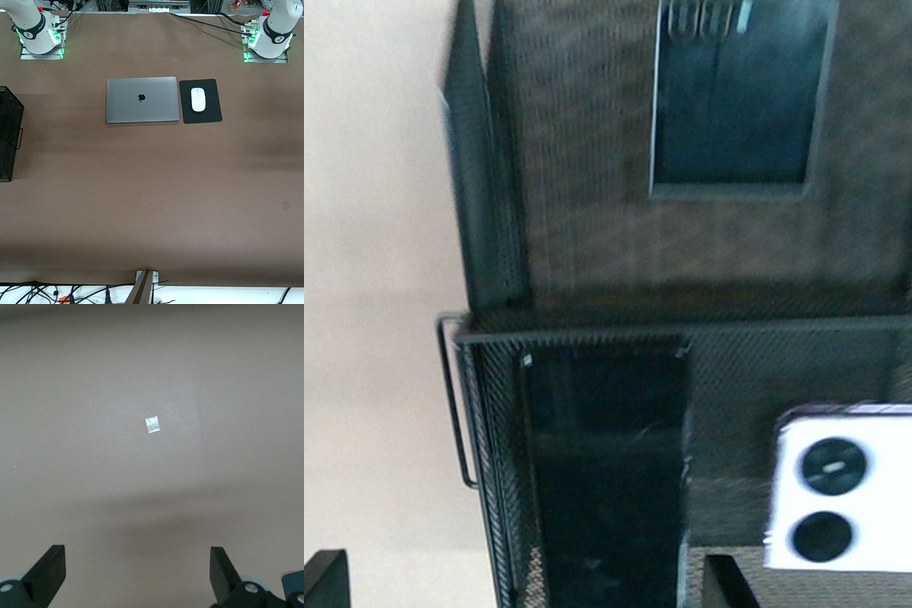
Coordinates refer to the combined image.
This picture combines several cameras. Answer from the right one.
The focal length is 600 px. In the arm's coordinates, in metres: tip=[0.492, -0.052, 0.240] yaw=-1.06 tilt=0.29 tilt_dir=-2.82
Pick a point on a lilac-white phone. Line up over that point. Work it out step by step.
Lilac-white phone: pixel (870, 489)
Going straight down, the gripper lands at: (557, 391)
Gap right in the picture ≈ 0.142 m
Gap up in the picture ≈ -0.047 m
Picture right, in the arm's axes = (cos(yaw), sin(yaw)) = (cos(-1.06), sin(-1.06)) = (0.489, -0.872)
Picture up, in the arm's axes = (-sin(yaw), cos(yaw)) = (0.872, 0.489)
Move = gap right × picture right + gap up × picture up = 0.142 × (0.489, -0.872) + (-0.047) × (0.872, 0.489) = (0.028, -0.147) m
Target = tip + move = (0.492, -0.052) + (0.028, -0.147) = (0.520, -0.199) m
Distance to move = √(0.028² + (-0.147)²) = 0.150 m
Lined up to begin with (within 0.02 m)? 0.150 ≥ 0.02, so no
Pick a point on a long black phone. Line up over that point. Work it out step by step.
Long black phone: pixel (607, 478)
Going straight down, the gripper lands at: (557, 391)
Gap right in the picture ≈ 0.022 m
Gap up in the picture ≈ -0.048 m
Picture right, in the arm's axes = (cos(yaw), sin(yaw)) = (cos(-1.06), sin(-1.06)) = (0.489, -0.872)
Picture up, in the arm's axes = (-sin(yaw), cos(yaw)) = (0.872, 0.489)
Move = gap right × picture right + gap up × picture up = 0.022 × (0.489, -0.872) + (-0.048) × (0.872, 0.489) = (-0.031, -0.043) m
Target = tip + move = (0.492, -0.052) + (-0.031, -0.043) = (0.461, -0.095) m
Distance to move = √((-0.031)² + (-0.043)²) = 0.053 m
Lined up to begin with (within 0.02 m)? 0.053 ≥ 0.02, so no
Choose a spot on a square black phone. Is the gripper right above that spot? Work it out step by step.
Square black phone: pixel (742, 92)
Going straight down, the gripper lands at: (557, 391)
Gap right in the picture ≈ 0.080 m
Gap up in the picture ≈ 0.119 m
Picture right, in the arm's axes = (cos(yaw), sin(yaw)) = (cos(-1.06), sin(-1.06)) = (0.489, -0.872)
Picture up, in the arm's axes = (-sin(yaw), cos(yaw)) = (0.872, 0.489)
Move = gap right × picture right + gap up × picture up = 0.080 × (0.489, -0.872) + 0.119 × (0.872, 0.489) = (0.143, -0.012) m
Target = tip + move = (0.492, -0.052) + (0.143, -0.012) = (0.635, -0.064) m
Distance to move = √(0.143² + (-0.012)²) = 0.144 m
Lined up (within 0.02 m)? 0.144 ≥ 0.02, so no
